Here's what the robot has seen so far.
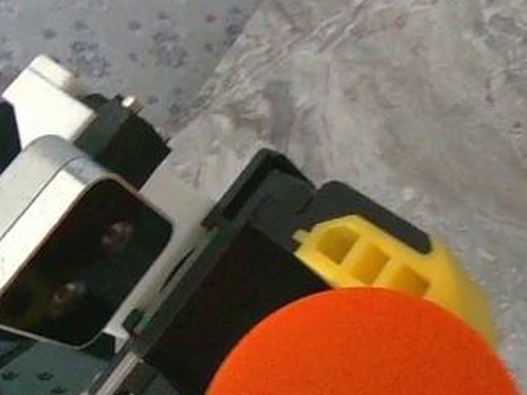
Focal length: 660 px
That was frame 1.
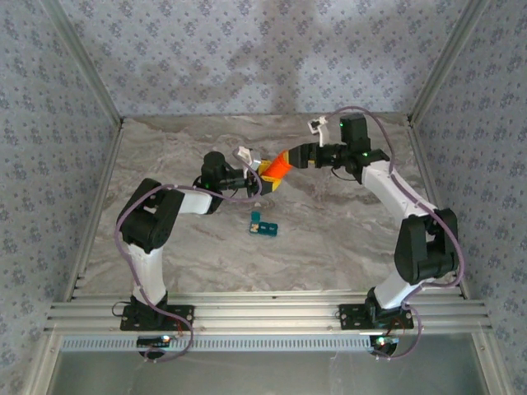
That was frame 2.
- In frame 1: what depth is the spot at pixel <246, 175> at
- 8.6 inches
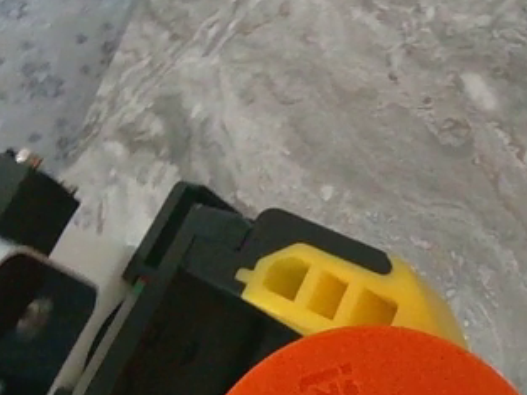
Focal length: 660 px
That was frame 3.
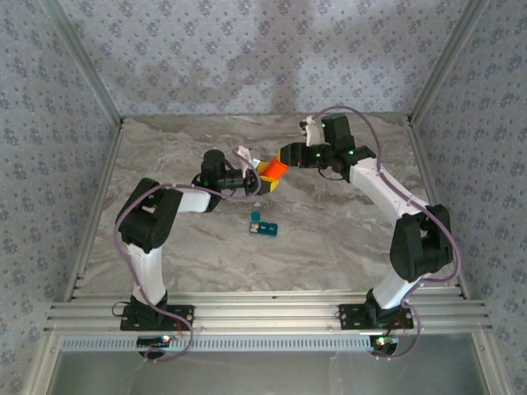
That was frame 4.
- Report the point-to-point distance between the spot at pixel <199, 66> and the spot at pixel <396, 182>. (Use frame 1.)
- 16.1 inches
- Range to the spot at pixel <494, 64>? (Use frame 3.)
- 13.7 inches
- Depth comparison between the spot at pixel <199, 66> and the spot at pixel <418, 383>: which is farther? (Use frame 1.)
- the spot at pixel <199, 66>
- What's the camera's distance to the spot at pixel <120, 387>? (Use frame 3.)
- 7.0 inches
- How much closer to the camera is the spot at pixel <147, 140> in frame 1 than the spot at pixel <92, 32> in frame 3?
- 21.9 inches
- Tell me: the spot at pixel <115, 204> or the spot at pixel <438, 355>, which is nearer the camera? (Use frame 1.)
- the spot at pixel <438, 355>
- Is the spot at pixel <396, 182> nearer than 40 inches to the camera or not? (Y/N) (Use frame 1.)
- Y
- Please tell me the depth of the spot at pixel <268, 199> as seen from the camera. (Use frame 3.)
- 17.7 inches
